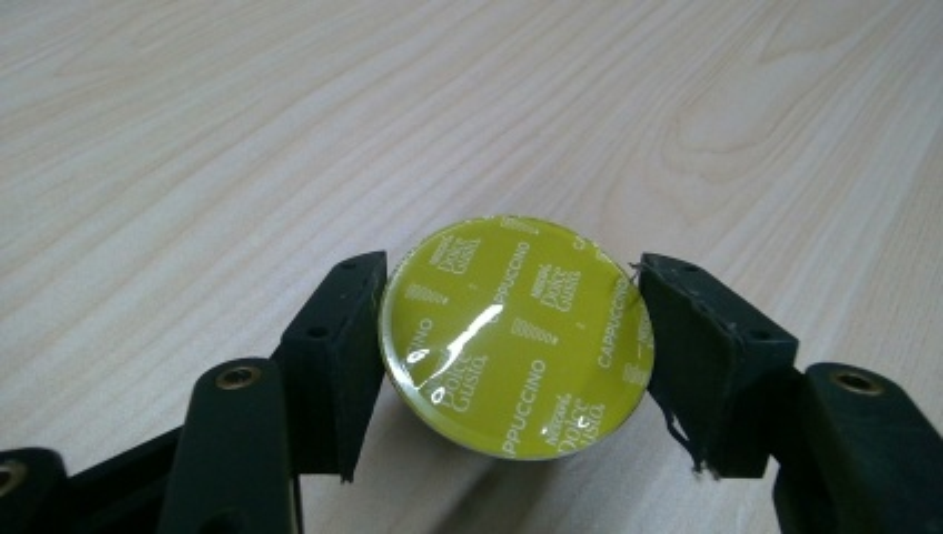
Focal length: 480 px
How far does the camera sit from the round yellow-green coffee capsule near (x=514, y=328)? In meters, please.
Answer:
0.081
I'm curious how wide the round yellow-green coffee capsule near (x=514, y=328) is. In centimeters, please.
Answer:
4.6
